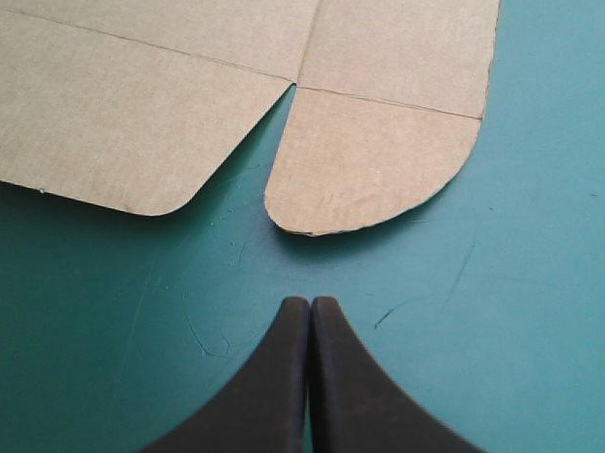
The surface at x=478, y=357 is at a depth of 18.4 centimetres.
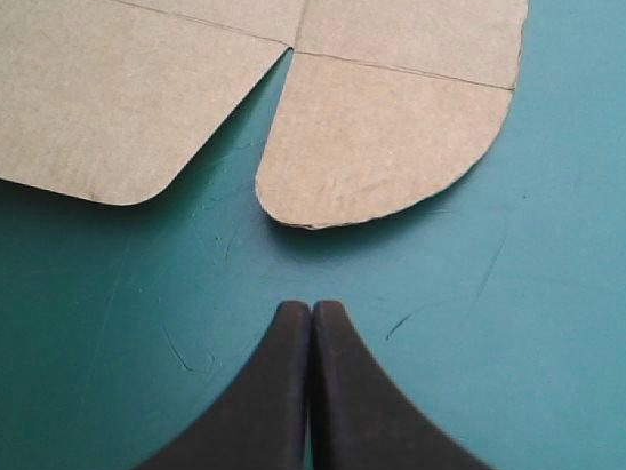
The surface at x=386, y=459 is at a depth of 6.9 centimetres.
